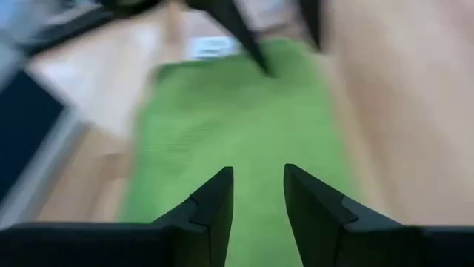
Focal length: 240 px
Which direction in the camera image, right or left, would you advise sending the gripper so it ends up farther from the small white care tag at (206,47)? right
To line up the gripper with the small white care tag at (206,47), which way, right or left, should the gripper be moved in the camera's view? left
